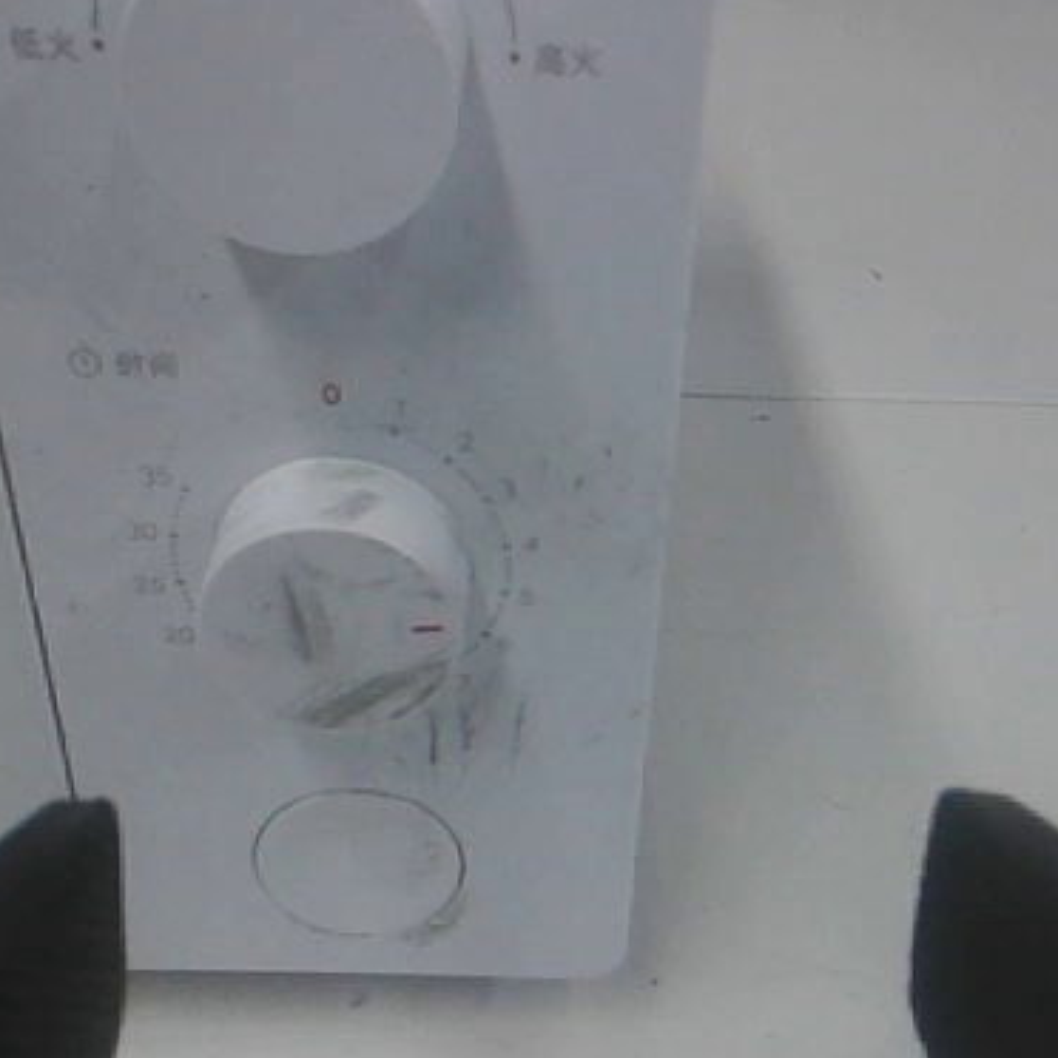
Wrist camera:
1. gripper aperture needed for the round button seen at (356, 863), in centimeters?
Something like 3.5 cm.
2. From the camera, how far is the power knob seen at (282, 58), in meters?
0.151 m from the camera.
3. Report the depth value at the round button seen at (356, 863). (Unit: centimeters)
24.0 cm.
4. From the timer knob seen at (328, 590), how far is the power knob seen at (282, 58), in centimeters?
It comes to 6.9 cm.
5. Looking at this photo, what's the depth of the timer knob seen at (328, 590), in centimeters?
18.9 cm or so.
